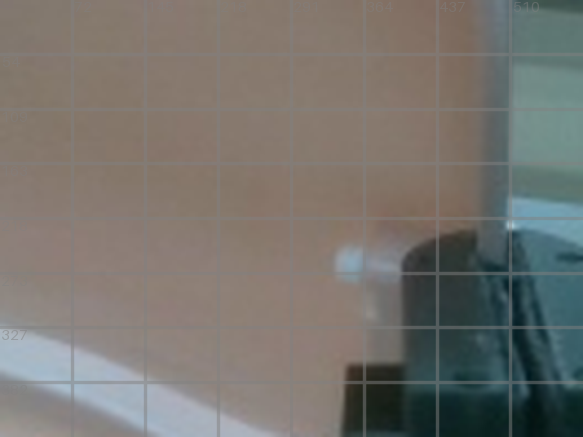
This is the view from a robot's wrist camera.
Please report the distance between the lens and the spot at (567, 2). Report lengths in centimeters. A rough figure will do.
143
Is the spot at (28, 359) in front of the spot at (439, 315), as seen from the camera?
No
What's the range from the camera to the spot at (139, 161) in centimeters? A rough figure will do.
19
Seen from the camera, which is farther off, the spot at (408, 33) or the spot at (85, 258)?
spot at (85, 258)
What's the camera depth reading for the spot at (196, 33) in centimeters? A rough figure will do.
17
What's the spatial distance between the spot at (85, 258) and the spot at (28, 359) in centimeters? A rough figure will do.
3
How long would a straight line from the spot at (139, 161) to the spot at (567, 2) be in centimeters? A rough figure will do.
135
